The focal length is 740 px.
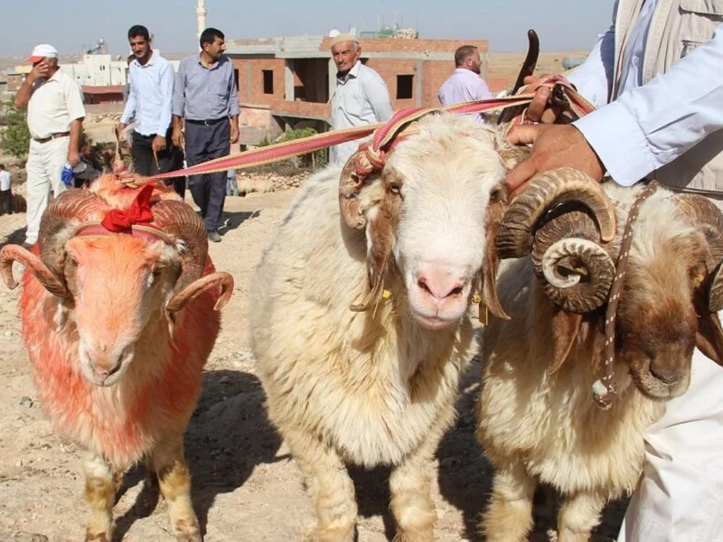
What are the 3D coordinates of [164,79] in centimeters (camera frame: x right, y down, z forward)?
(-284, -276, 1055)

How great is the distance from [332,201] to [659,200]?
4.94 ft

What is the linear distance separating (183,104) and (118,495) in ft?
23.0

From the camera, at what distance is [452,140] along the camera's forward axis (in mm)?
3034

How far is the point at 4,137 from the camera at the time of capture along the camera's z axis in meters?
50.2

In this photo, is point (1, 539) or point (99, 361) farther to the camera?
point (1, 539)

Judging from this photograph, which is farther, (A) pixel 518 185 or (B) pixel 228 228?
(B) pixel 228 228

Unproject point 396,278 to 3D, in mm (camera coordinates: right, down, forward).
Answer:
(150, 33, 3190)

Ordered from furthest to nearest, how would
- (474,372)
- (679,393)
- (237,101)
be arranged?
1. (237,101)
2. (474,372)
3. (679,393)

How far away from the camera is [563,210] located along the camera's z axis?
2712 millimetres

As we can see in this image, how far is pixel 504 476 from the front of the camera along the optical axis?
3612 millimetres

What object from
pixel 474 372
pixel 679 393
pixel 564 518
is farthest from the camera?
pixel 474 372

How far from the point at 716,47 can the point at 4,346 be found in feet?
21.0

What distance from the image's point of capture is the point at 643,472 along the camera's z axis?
3277 mm

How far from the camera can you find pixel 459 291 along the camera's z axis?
265 centimetres

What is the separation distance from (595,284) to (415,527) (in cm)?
179

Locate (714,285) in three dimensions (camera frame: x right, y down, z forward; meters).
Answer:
(1.20, 0.05, 2.53)

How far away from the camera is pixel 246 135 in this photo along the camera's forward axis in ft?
133

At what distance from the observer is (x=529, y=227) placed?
272 centimetres

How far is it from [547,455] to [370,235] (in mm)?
1285

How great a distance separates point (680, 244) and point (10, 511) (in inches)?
145

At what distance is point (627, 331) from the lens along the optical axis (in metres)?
2.64
